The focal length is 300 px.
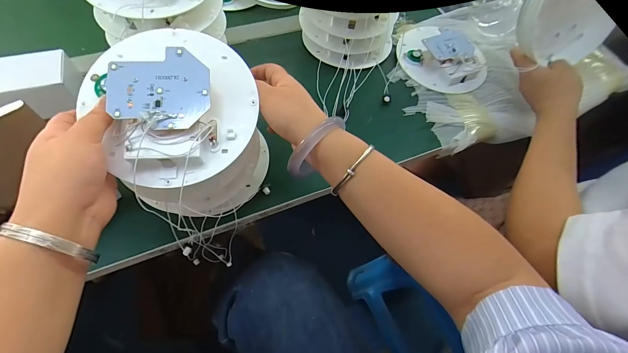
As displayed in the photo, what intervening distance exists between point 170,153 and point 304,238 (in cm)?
91.1

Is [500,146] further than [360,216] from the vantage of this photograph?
Yes

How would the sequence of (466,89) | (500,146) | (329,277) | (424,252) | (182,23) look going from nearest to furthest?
(424,252) → (182,23) → (466,89) → (500,146) → (329,277)

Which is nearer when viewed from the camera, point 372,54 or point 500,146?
point 372,54

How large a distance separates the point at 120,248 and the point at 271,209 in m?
0.237

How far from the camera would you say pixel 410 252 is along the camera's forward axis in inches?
10.24

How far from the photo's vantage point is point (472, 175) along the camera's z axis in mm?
706

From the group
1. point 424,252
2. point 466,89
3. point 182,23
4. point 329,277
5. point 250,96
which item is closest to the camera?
point 424,252

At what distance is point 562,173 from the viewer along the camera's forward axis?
33.7 cm

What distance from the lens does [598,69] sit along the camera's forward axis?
1.665 feet

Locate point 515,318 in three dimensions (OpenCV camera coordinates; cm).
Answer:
(13.5, 9.6, 20.1)

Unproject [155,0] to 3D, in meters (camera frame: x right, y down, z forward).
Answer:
(-0.172, -0.191, 0.325)

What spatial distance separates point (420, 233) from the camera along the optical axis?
24.6 centimetres

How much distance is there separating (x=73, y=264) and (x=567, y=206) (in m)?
0.438

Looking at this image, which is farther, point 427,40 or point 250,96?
point 427,40

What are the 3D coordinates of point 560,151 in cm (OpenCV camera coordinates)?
(28.7, -3.0, 35.0)

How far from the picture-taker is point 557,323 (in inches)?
7.43

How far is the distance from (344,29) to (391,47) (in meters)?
0.111

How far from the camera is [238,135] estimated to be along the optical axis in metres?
0.271

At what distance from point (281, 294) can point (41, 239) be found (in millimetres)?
259

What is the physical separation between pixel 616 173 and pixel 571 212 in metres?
0.212

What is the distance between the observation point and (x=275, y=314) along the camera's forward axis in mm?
371

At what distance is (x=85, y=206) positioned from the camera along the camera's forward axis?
209mm
